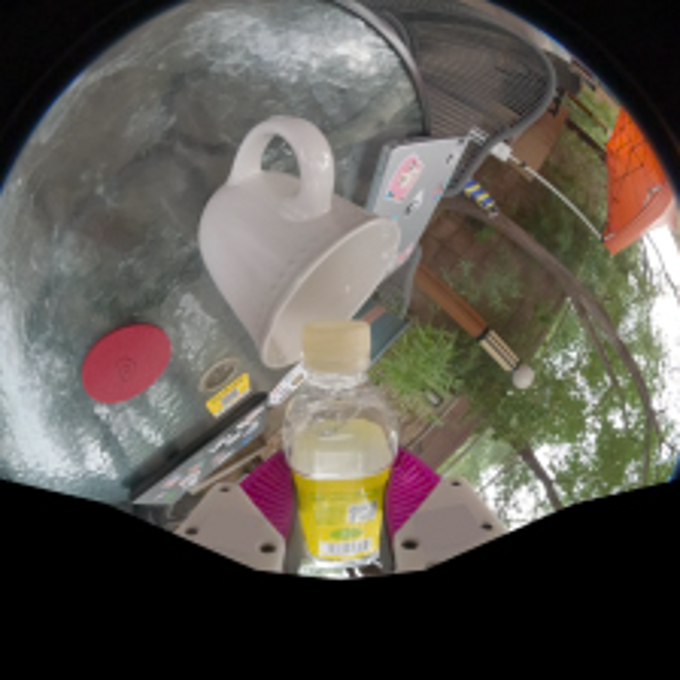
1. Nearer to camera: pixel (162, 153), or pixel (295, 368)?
pixel (162, 153)
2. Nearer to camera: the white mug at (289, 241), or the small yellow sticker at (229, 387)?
the white mug
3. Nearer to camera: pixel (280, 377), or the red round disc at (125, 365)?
the red round disc at (125, 365)
